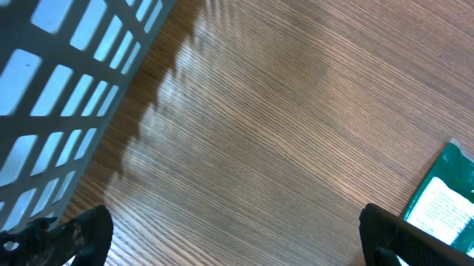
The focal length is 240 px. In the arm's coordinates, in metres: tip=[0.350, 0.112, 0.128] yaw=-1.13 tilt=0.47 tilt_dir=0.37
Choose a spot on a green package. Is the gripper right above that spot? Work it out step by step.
Green package: pixel (438, 211)
Where the gripper would land: (232, 169)
Gap right in the picture ≈ 0.204 m
Gap up in the picture ≈ -0.040 m
Picture right, in the arm's axes = (cos(yaw), sin(yaw)) = (cos(-1.13), sin(-1.13)) = (0.427, -0.904)
Picture up, in the arm's axes = (-sin(yaw), cos(yaw)) = (0.904, 0.427)
Move = gap right × picture right + gap up × picture up = 0.204 × (0.427, -0.904) + (-0.040) × (0.904, 0.427) = (0.051, -0.201) m
Goal = tip + move = (0.350, 0.112) + (0.051, -0.201) = (0.401, -0.089) m
Distance to move = √(0.051² + (-0.201)²) = 0.207 m
Lined up (within 0.02 m)? 0.207 ≥ 0.02, so no
